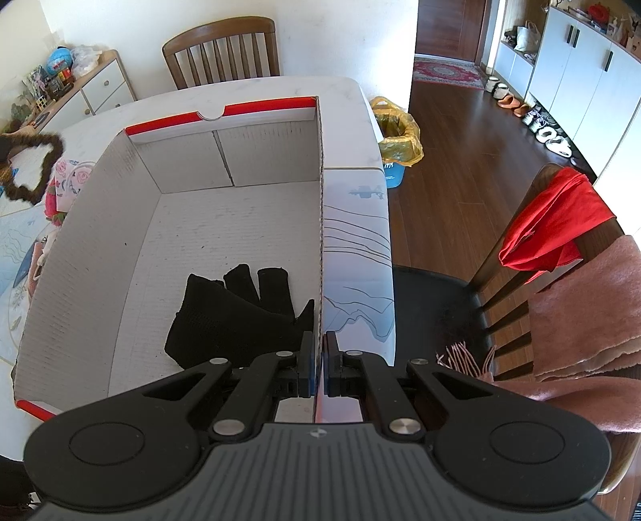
which farther the point at [397, 79] or the red-and-white cardboard box at [224, 188]	the point at [397, 79]
the red-and-white cardboard box at [224, 188]–the point at [221, 303] distance	15 centimetres
closer to camera (the point at [505, 107] vs the black glove at [236, 313])	the black glove at [236, 313]
est. distance the point at [194, 59] to the black glove at [236, 313]	116 centimetres
the point at [470, 125] camera depth	155 centimetres
